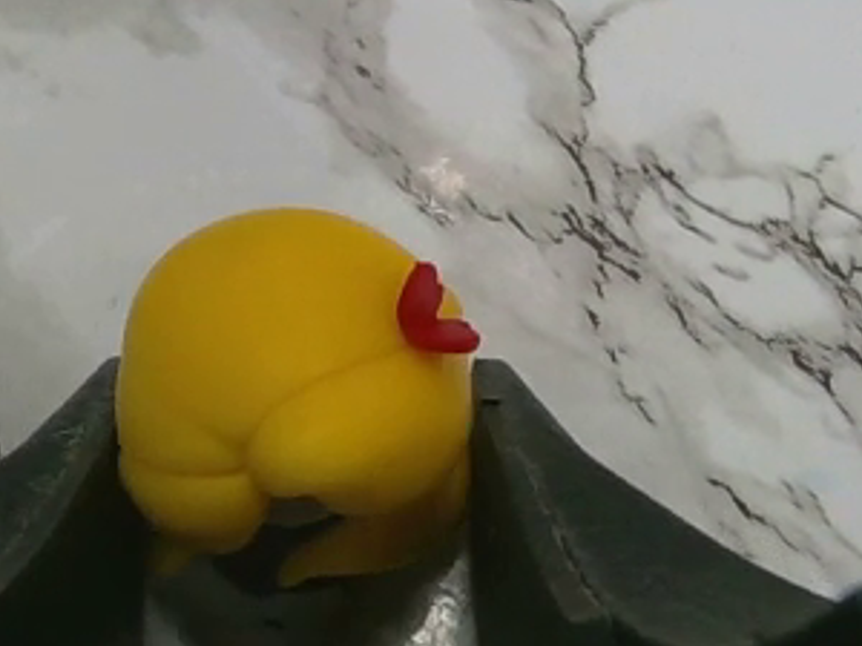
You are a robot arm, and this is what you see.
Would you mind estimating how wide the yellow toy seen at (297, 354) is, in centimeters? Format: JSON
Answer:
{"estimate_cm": 3.5}
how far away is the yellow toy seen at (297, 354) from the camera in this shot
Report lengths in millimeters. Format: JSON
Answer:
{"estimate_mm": 107}
